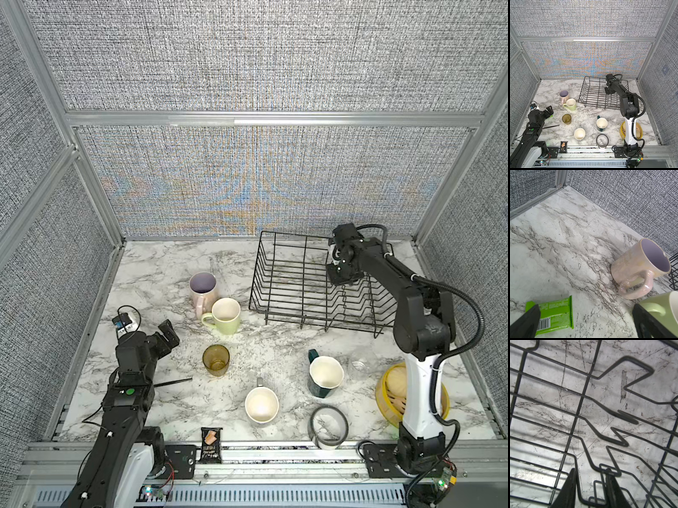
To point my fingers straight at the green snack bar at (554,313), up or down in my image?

Shift down.

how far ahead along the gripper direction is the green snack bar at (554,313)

Estimated 1.8 in.

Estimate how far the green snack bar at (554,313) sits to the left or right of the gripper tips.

I'd say 2.1 in to the left.

